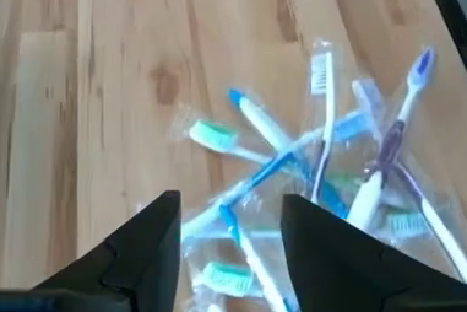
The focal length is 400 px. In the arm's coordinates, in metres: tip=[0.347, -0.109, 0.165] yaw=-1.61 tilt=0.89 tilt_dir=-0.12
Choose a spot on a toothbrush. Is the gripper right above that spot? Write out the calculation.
Toothbrush: at (369, 193)
Going straight down, the gripper lands at: (189, 308)
Offset right in the image ≈ 0.111 m
Offset up in the image ≈ 0.064 m
Image right, in the arm's axes = (cos(yaw), sin(yaw)) = (cos(-1.61), sin(-1.61)) = (-0.039, -0.999)
Image up, in the arm's axes = (-sin(yaw), cos(yaw)) = (0.999, -0.039)
Move = offset right * image right + offset up * image up = 0.111 * (-0.039, -0.999) + 0.064 * (0.999, -0.039) = (0.060, -0.113) m
Goal = tip + move = (0.347, -0.109) + (0.060, -0.113) = (0.407, -0.222) m
Distance to move = sqrt(0.060^2 + (-0.113)^2) = 0.128 m
Lined up (within 0.02 m)? 0.128 >= 0.02, so no
